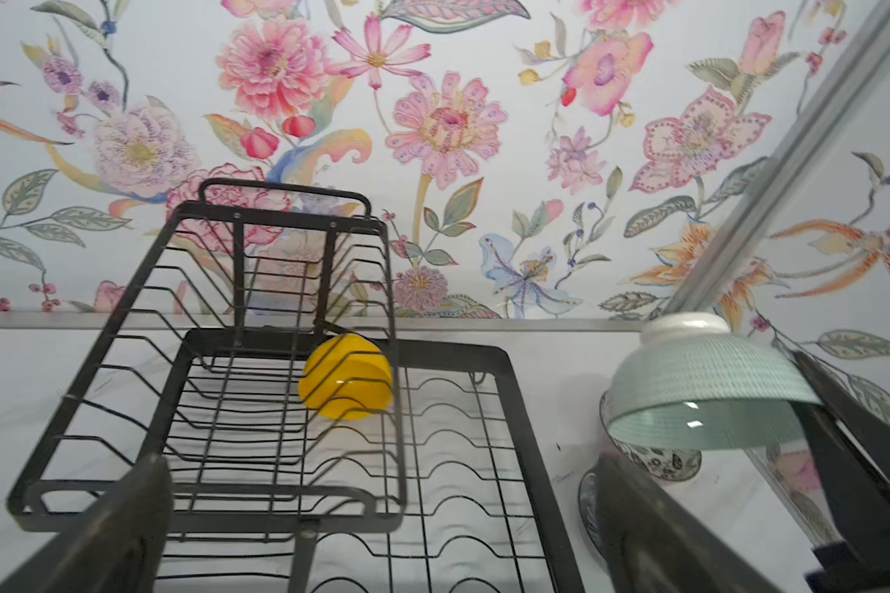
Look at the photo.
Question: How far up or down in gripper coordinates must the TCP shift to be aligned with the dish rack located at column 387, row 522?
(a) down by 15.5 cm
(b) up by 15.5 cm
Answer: (a) down by 15.5 cm

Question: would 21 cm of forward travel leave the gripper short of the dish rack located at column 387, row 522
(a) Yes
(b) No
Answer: (b) No

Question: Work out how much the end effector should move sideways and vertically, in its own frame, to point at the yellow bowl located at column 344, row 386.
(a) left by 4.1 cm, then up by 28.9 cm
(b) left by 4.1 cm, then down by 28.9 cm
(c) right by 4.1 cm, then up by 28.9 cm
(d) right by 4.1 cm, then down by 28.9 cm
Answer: (b) left by 4.1 cm, then down by 28.9 cm

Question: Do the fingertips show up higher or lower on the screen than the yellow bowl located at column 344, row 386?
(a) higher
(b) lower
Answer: (b) lower

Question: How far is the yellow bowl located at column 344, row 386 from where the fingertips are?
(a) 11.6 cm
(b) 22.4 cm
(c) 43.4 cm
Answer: (c) 43.4 cm

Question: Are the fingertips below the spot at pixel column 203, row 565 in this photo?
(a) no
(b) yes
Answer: (a) no

